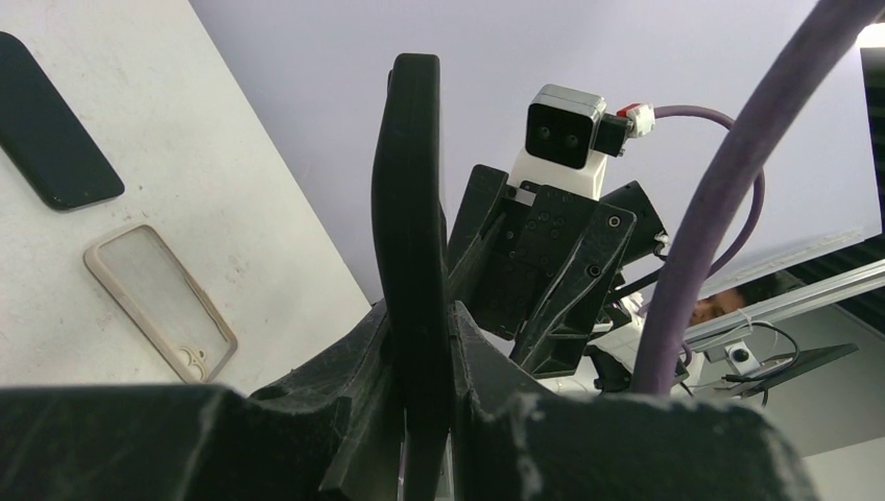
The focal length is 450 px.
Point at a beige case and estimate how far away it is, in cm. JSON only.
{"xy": [134, 263], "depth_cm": 38.7}
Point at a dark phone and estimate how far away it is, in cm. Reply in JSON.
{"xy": [47, 143], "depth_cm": 34.9}
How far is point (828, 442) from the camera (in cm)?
229.7
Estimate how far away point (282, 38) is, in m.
0.703
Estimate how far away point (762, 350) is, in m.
0.787
